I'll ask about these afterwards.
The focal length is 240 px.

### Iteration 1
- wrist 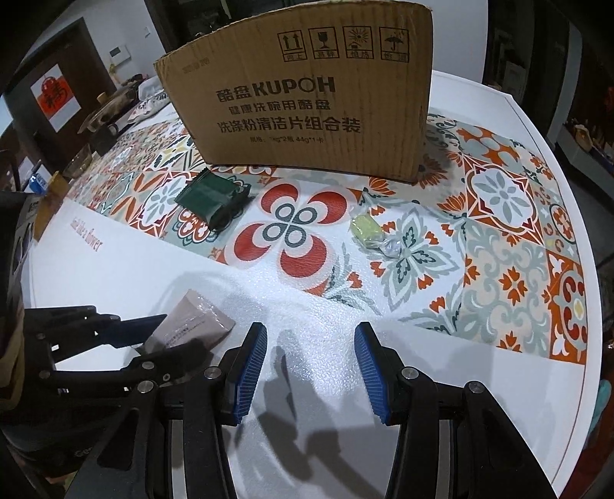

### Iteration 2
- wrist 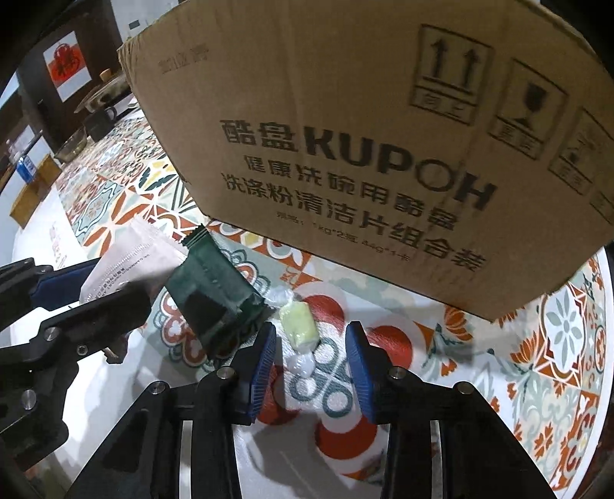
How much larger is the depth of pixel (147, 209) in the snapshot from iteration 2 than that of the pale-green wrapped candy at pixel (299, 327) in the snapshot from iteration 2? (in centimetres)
by 7.4 centimetres
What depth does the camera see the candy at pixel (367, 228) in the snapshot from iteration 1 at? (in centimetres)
15.8 centimetres, roughly.
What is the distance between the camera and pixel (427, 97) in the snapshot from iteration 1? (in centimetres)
Depth: 11.2 centimetres.
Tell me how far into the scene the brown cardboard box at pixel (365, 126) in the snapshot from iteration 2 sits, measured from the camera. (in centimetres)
Its depth is about 5.9 centimetres.
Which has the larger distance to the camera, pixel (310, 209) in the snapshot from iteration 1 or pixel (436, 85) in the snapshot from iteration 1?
I'd go with pixel (436, 85) in the snapshot from iteration 1.
